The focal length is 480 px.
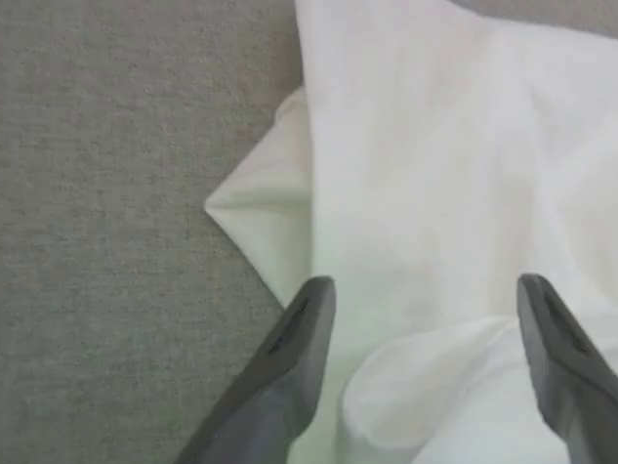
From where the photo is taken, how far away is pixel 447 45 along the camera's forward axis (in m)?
0.169

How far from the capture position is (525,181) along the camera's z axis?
0.158 m

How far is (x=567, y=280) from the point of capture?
157 millimetres

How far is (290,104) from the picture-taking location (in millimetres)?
158

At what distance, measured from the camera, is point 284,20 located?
0.605ft

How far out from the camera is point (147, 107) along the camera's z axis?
15.9cm

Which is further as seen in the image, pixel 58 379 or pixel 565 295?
pixel 565 295

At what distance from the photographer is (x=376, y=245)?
138mm

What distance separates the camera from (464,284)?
0.141 m

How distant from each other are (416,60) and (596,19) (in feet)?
0.498

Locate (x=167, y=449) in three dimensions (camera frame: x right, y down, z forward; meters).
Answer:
(-0.036, 0.056, 0.128)

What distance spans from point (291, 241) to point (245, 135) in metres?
0.041

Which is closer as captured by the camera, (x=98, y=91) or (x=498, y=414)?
(x=498, y=414)

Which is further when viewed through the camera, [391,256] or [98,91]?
[98,91]

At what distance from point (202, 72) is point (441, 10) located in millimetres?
91

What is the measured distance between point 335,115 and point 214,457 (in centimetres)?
10.6

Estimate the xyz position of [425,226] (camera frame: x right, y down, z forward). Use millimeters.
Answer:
(35, -2, 143)

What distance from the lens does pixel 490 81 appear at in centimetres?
16.6

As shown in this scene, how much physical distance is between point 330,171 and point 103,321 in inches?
2.85

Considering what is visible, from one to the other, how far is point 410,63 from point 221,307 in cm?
10.1

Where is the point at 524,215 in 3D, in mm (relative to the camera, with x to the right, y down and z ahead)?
(74, -6, 154)
